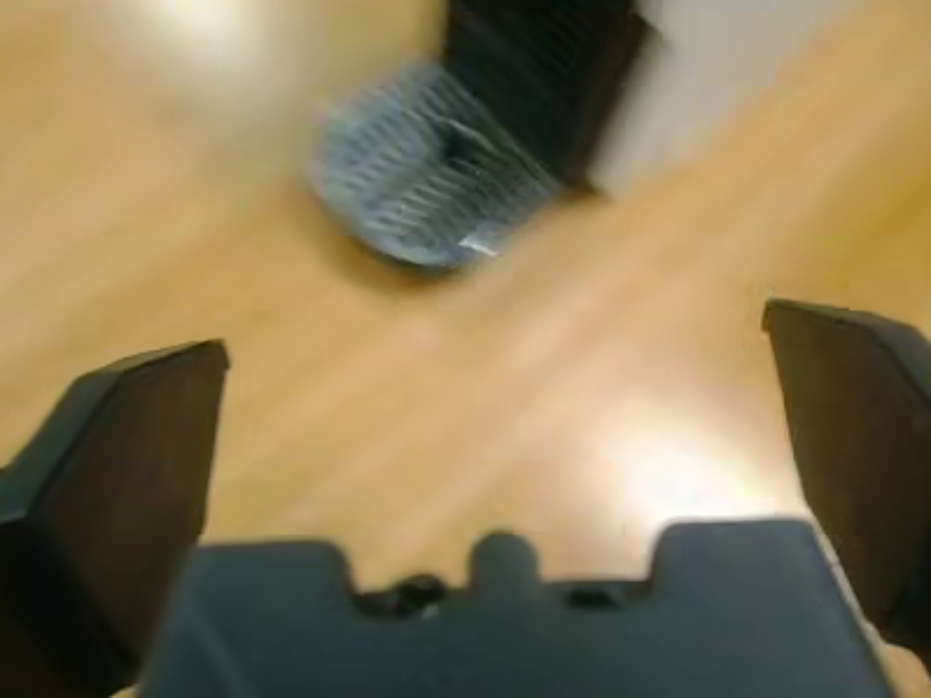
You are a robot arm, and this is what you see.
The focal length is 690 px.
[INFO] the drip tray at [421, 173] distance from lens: 11.3in
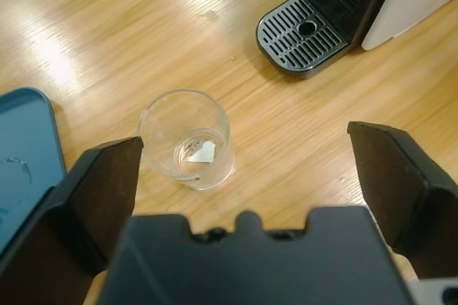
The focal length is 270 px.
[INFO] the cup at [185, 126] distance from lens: 11.3in
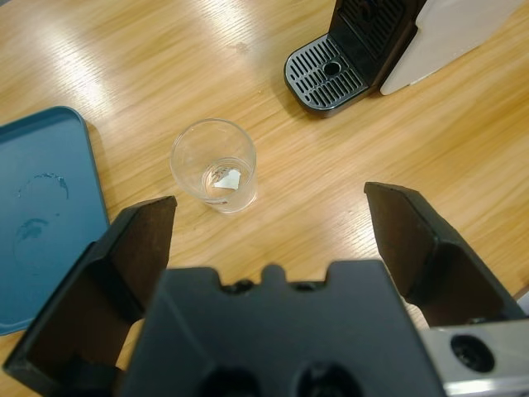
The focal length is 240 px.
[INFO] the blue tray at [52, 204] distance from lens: 11.0in
